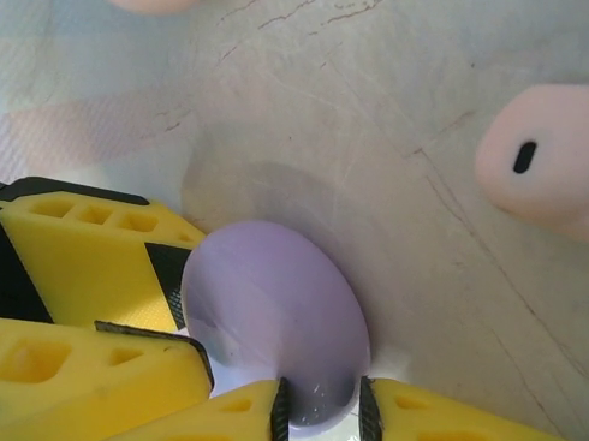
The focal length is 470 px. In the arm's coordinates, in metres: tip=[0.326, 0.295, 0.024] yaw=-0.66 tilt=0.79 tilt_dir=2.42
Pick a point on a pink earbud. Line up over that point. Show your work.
Pink earbud: pixel (551, 158)
Going straight down, the gripper lands at: (324, 403)
Error right in the picture ≈ 0.033 m
Error up in the picture ≈ 0.055 m
Picture right, in the arm's axes = (cos(yaw), sin(yaw)) = (cos(-0.66), sin(-0.66)) = (0.790, -0.613)
Picture up, in the arm's axes = (-sin(yaw), cos(yaw)) = (0.613, 0.790)
Move = error right × picture right + error up × picture up = 0.033 × (0.790, -0.613) + 0.055 × (0.613, 0.790) = (0.060, 0.023) m
New position = tip + move = (0.326, 0.295) + (0.060, 0.023) = (0.386, 0.318) m
Length of the move = √(0.060² + 0.023²) = 0.064 m
Already lined up (within 0.02 m)? 0.064 ≥ 0.02, so no
